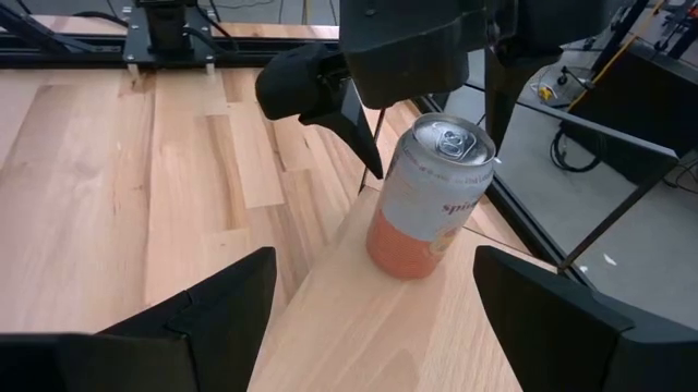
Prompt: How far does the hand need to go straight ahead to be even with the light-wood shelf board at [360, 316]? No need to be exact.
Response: Estimated 12 cm.

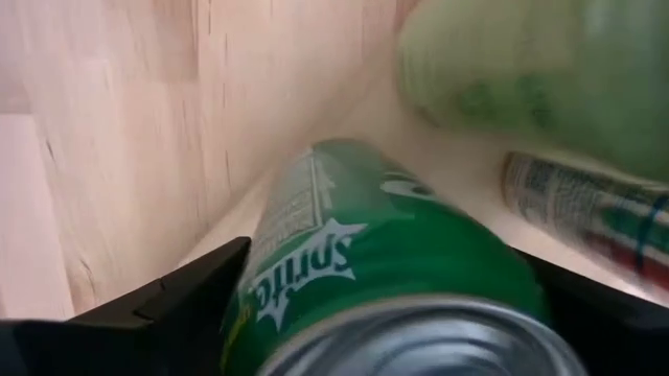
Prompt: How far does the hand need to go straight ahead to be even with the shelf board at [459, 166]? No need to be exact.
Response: Estimated 7 cm.

